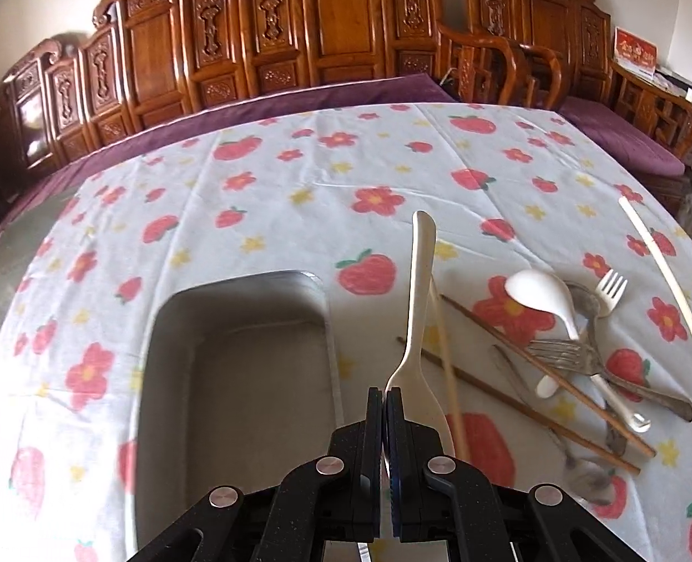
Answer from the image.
**Question:** Depth estimate for pixel column 370, row 189, please. (Unit: cm) No need to be exact. Number only.
**Answer:** 37

**Question:** Of pixel column 426, row 399 and pixel column 188, row 371, which sits deeper in the scene?
**Answer:** pixel column 188, row 371

**Question:** Would you say pixel column 615, row 342 sits under 50 cm away from the camera? (Y/N)
**Answer:** Y

**Question:** Determine whether pixel column 491, row 182 is positioned at a distance of less than 50 cm from the camera. (Y/N)
**Answer:** Y

